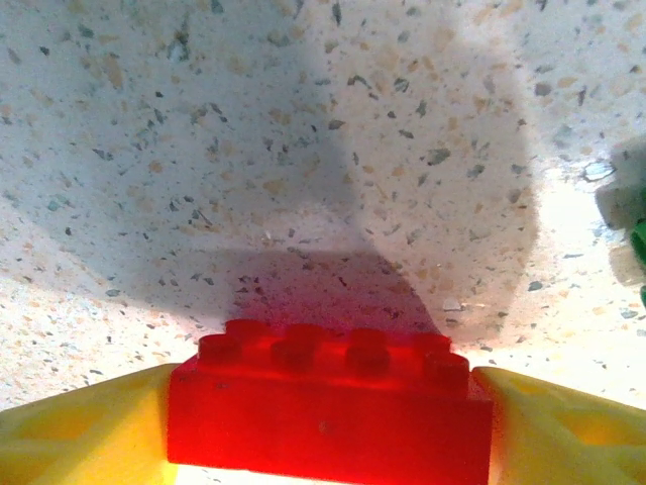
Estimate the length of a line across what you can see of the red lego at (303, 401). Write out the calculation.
Actual size ≈ 6.5 cm
Endpoints: (170, 392), (492, 415)
Apparent size = √((492 - 170)² + (415 - 392)²) = 323 px
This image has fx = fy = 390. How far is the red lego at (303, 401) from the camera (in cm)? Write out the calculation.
Depth = focal length · actual size / apparent size = 390 · 6.5 / 323 = 7.8 cm
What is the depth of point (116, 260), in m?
0.100
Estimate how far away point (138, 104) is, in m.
0.078
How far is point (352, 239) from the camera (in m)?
0.089
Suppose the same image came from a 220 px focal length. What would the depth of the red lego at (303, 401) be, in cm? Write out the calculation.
Depth = focal length · actual size / apparent size = 220 · 6.5 / 323 = 4.4 cm
